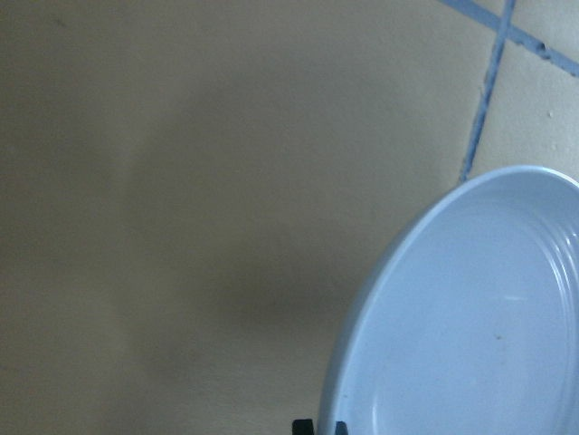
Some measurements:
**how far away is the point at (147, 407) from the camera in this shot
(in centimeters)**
The camera is 20.6 centimeters from the point at (147, 407).

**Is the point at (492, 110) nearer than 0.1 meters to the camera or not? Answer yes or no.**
no

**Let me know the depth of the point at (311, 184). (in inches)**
It's about 9.0 inches away.

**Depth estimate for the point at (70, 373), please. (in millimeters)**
It's 185 millimeters away.

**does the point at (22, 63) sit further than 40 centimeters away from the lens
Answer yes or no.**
no

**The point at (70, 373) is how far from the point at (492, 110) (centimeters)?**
About 29.6 centimeters.

